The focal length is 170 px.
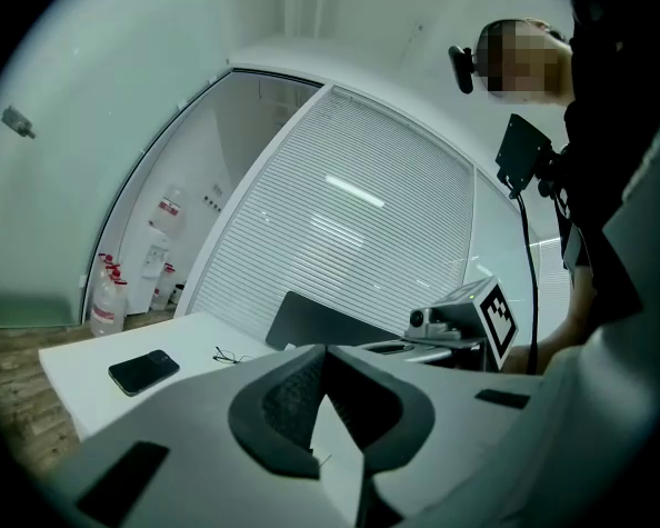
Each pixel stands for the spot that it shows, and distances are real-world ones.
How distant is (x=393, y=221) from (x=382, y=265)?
23.0cm

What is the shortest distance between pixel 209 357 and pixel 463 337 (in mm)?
536

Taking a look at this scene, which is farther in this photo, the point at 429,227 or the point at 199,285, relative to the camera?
the point at 429,227

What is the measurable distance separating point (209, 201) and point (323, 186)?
1916mm

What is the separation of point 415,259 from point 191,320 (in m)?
0.988

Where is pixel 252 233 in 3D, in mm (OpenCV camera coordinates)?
(-337, -131, 683)

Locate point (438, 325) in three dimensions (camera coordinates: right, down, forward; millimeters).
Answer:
(100, 57, 135)

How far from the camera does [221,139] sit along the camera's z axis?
57.98 inches

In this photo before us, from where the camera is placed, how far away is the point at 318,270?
0.710 meters

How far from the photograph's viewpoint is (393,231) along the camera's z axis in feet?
2.579

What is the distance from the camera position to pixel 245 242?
0.674 m

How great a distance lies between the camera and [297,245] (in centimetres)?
70.8

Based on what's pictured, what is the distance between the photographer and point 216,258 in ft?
2.117

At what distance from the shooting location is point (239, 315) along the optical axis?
63.4 cm

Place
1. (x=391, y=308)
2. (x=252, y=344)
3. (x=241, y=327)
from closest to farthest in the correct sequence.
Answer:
(x=252, y=344) < (x=241, y=327) < (x=391, y=308)

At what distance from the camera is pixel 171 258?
1.447 metres

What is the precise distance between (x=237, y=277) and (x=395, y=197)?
854 mm

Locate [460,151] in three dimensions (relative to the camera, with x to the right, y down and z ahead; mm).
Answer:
(1001, -849, 943)

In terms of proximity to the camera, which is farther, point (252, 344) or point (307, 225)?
point (307, 225)

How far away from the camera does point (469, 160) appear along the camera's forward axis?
0.949 m

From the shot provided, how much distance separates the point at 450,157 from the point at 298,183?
1.131 meters

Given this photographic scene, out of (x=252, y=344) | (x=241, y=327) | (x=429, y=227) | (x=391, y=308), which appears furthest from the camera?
(x=429, y=227)
